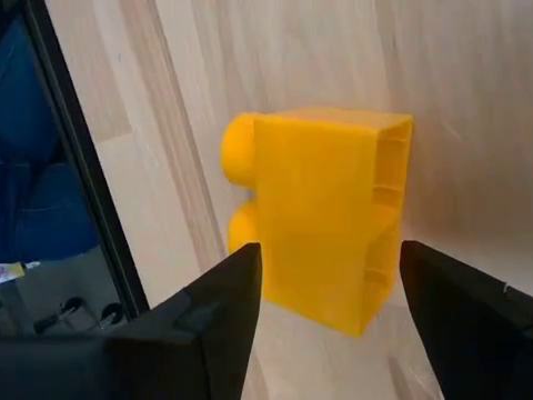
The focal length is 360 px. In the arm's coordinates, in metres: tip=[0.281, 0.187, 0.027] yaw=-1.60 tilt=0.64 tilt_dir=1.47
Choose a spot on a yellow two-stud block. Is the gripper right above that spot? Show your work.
Yellow two-stud block: pixel (322, 211)
Where the gripper would land: (332, 262)
Error right in the image ≈ -0.001 m
Error up in the image ≈ 0.017 m
Image right, in the arm's axes = (cos(yaw), sin(yaw)) = (cos(-1.60), sin(-1.60)) = (-0.029, -1.000)
Image up, in the arm's axes = (-sin(yaw), cos(yaw)) = (1.000, -0.029)
Move = error right · image right + error up · image up = -0.001 · (-0.029, -1.000) + 0.017 · (1.000, -0.029) = (0.017, 0.001) m
New position = tip + move = (0.281, 0.187) + (0.017, 0.001) = (0.298, 0.188) m
Length of the move = √(0.017² + 0.001²) = 0.017 m
Lined up (within 0.02 m)? 0.017 < 0.02, so yes
